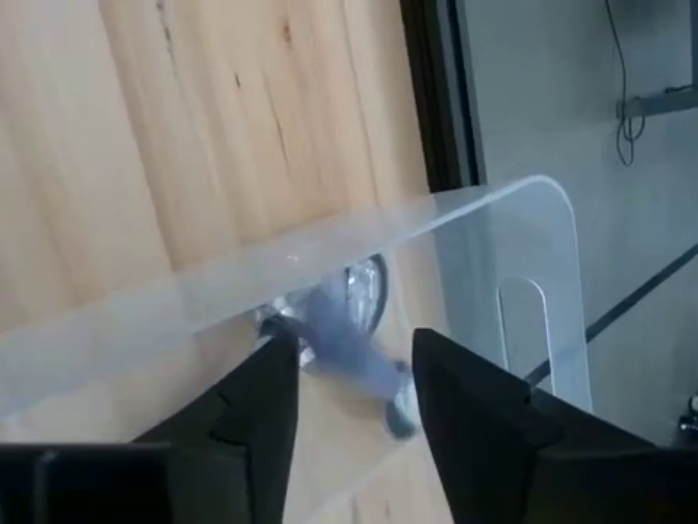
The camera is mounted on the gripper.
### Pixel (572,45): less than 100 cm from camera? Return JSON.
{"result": false}

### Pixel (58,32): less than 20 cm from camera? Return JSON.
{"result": true}

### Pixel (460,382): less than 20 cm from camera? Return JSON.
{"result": true}

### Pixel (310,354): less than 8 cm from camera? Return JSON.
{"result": false}

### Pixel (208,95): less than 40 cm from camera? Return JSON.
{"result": true}

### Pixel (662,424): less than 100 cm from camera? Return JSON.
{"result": false}

